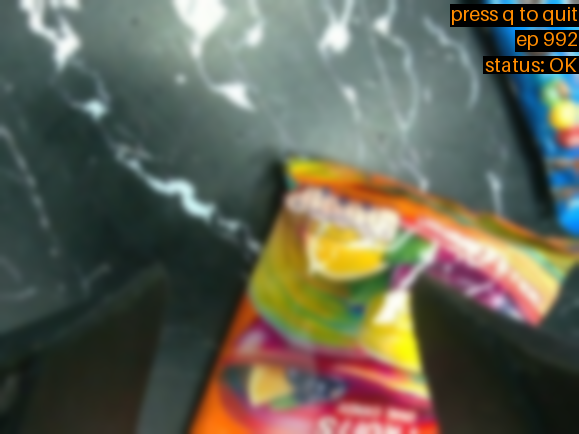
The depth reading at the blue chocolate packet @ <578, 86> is 169 millimetres.
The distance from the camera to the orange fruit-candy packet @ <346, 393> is 165 millimetres.
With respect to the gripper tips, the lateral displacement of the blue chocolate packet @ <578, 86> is 111 millimetres right.
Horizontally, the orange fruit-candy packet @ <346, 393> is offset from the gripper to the right.
